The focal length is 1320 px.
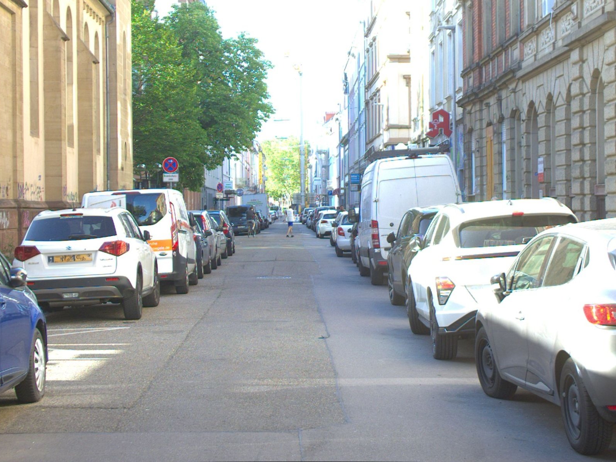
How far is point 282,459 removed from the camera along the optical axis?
810 cm

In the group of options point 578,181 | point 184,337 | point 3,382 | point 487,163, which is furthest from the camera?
point 487,163

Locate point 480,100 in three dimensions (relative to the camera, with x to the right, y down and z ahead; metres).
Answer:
(5.06, -3.81, 38.79)

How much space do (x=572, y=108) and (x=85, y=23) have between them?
798 inches

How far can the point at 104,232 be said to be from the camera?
59.3 feet

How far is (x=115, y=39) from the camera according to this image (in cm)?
4906

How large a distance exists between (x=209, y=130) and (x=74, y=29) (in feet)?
90.2

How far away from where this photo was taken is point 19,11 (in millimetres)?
30421

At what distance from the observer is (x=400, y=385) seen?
1162 centimetres

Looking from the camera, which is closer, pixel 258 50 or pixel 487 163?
pixel 487 163

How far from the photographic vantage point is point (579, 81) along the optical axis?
26422mm

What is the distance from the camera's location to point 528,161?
3320cm

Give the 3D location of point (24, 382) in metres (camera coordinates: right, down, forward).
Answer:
(-2.19, 1.16, 10.19)

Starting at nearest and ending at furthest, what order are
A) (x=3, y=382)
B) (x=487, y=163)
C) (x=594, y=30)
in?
(x=3, y=382) < (x=594, y=30) < (x=487, y=163)

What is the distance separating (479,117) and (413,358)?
2692cm

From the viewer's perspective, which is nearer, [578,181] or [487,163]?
[578,181]

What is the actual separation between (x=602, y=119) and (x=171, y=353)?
41.1 ft

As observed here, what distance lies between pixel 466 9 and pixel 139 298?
28.2 meters

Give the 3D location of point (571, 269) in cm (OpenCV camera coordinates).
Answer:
(178, 26, 893)

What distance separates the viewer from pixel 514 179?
3525cm

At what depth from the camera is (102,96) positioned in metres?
43.3

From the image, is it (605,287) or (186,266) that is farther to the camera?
(186,266)

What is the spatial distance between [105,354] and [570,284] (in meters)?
6.34
